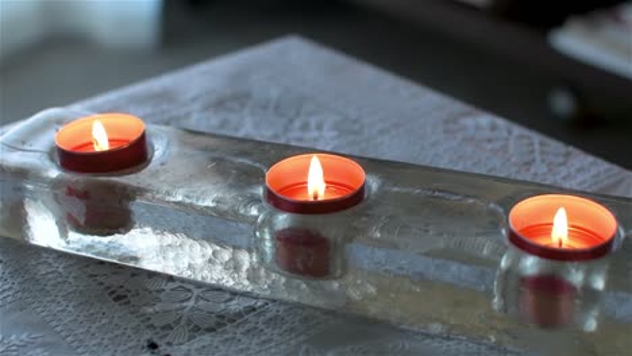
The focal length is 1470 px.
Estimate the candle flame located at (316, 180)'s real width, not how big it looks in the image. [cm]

0.5 centimetres

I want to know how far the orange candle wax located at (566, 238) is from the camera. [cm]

52.0 centimetres

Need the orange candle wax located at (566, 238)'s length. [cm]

3.8 centimetres

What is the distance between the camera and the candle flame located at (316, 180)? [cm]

54.3 centimetres

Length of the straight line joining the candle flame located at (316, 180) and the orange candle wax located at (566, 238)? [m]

0.094 metres

